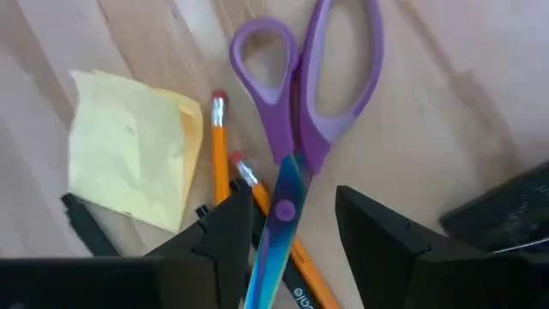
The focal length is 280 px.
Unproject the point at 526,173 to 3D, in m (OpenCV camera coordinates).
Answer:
(0.119, 0.010, 0.130)

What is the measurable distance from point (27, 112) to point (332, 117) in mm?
190

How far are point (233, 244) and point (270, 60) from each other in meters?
0.107

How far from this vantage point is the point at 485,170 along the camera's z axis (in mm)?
134

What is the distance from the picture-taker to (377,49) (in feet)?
0.460

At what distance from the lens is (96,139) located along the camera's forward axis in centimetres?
16.7

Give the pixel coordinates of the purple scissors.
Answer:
(300, 112)

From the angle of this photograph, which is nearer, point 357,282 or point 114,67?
point 357,282

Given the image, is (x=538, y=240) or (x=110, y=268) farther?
(x=538, y=240)

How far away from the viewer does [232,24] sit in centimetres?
15.2

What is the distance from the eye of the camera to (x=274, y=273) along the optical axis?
0.134m

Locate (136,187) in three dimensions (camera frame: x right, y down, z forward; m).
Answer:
(-0.080, 0.020, 0.164)

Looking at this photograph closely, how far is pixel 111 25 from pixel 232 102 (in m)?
0.089

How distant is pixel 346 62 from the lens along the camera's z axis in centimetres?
14.3

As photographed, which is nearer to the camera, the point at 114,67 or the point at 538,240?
the point at 538,240

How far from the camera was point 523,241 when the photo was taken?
0.120m

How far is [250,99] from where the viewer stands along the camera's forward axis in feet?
0.498

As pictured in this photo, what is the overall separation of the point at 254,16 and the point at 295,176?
8.9 cm
